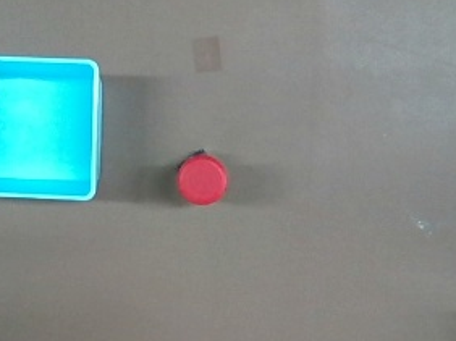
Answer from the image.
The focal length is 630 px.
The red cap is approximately 3.7 cm in width.
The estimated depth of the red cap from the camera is 48.0 cm.
